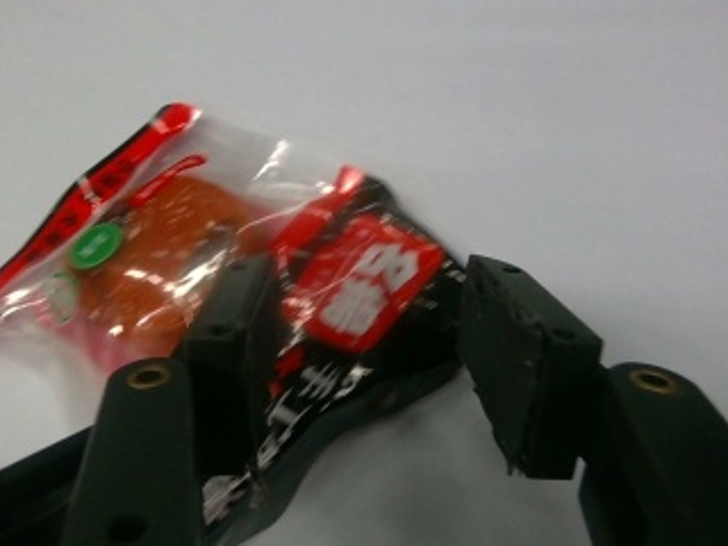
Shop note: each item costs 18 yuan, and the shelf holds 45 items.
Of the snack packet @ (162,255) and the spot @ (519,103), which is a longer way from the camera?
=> My answer is the spot @ (519,103).
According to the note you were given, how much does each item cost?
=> 18 yuan
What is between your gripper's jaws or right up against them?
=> a shiny plastic food packet
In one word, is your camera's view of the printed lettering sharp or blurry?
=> blurry
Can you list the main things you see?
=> a food packet, black gripper jaws, a white surface
